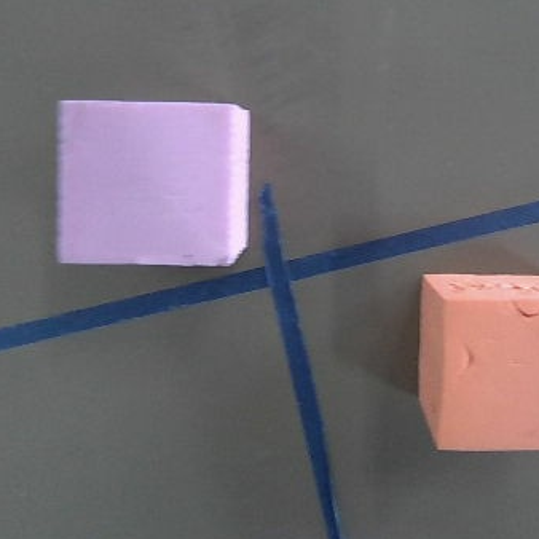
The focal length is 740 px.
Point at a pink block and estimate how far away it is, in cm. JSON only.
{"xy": [152, 174], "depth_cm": 28.7}
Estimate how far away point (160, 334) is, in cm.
35.2
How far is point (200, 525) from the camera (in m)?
0.359
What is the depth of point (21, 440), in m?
0.353
